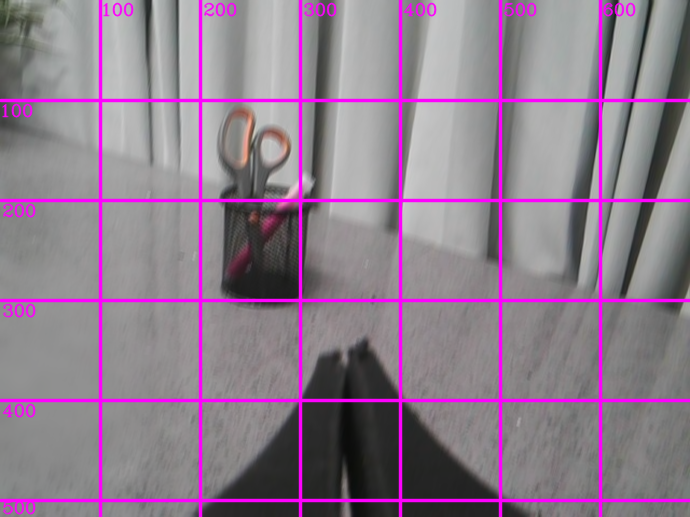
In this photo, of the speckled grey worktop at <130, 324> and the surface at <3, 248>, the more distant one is the surface at <3, 248>.
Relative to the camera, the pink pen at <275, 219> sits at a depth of 19 inches.
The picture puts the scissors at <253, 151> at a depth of 21 inches.
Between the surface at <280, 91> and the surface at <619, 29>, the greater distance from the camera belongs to the surface at <280, 91>.
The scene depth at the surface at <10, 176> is 32 inches.
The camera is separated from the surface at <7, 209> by 26 inches.
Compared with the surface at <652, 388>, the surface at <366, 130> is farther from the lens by 12 inches.
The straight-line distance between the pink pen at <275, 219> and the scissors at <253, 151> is 4 inches.
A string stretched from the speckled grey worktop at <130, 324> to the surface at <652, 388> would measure 17 inches.
